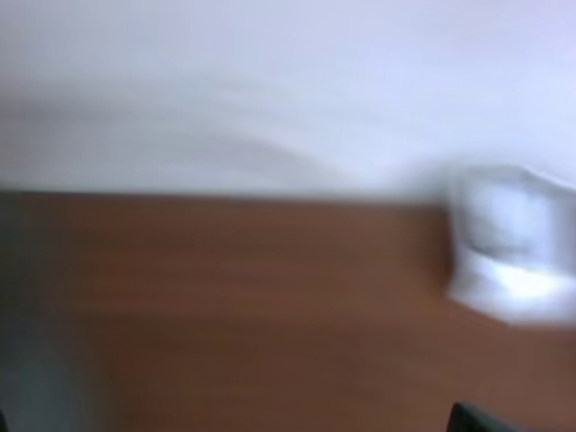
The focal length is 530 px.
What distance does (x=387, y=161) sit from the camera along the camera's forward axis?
1.911 ft

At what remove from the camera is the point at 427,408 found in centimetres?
50.8

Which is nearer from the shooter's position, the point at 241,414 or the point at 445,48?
the point at 445,48

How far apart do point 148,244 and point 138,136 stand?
12.5cm

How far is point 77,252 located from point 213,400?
0.776 ft

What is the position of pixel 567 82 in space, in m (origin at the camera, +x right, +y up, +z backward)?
(0.238, 0.114, -0.488)

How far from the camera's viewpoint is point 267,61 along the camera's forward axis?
47.4 cm

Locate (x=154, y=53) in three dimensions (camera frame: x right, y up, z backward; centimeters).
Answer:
(-11.9, 14.4, -46.9)

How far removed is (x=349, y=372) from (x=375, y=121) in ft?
0.808

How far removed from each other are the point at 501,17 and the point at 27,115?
0.451m

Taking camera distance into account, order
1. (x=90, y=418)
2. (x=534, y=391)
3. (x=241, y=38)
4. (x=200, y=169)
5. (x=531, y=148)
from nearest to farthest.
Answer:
(x=241, y=38) → (x=90, y=418) → (x=534, y=391) → (x=531, y=148) → (x=200, y=169)

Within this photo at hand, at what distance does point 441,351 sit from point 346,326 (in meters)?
0.095

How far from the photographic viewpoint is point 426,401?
0.512m

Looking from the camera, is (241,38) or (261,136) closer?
(241,38)

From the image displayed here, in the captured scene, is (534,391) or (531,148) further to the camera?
(531,148)

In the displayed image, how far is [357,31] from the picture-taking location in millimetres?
448

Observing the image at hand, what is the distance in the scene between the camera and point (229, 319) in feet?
1.815

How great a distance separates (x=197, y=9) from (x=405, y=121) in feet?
0.733

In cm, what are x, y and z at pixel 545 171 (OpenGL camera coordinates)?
(26.6, 4.6, -58.4)

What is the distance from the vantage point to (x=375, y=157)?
1.895ft

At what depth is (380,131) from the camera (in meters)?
0.546

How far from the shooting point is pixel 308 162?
58.9cm

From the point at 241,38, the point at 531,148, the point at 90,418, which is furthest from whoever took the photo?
the point at 531,148
